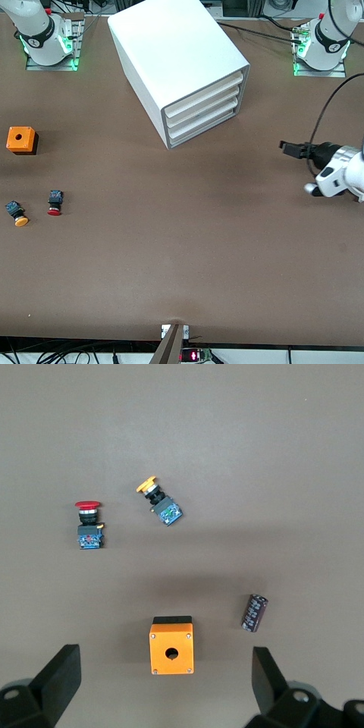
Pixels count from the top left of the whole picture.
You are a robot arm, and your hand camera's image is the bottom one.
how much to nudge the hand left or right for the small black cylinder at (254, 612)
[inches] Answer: Should be 5.1 in right.
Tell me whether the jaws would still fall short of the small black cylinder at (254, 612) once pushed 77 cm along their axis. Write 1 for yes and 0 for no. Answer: 0
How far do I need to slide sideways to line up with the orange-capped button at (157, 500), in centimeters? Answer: I'd say 3.5 cm left.
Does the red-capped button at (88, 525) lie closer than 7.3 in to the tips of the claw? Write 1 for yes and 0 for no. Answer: 0
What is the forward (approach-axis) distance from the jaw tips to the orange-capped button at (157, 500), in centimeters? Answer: Roughly 32.7 cm ahead of the tips.
